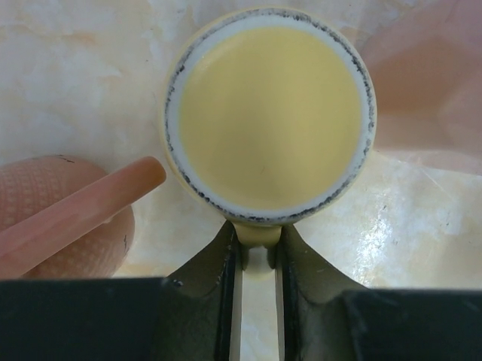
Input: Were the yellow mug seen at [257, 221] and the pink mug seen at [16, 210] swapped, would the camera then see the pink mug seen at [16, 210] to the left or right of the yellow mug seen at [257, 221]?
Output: right
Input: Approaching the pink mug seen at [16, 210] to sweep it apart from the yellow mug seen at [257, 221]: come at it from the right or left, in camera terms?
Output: right
